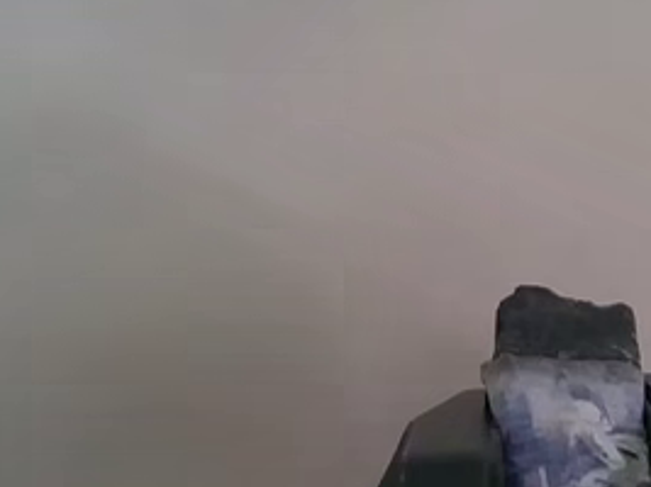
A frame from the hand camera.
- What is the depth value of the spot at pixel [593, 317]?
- 9.4 cm.
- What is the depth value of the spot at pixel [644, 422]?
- 7.8 cm.
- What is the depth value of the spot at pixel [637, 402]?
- 8.0 cm.
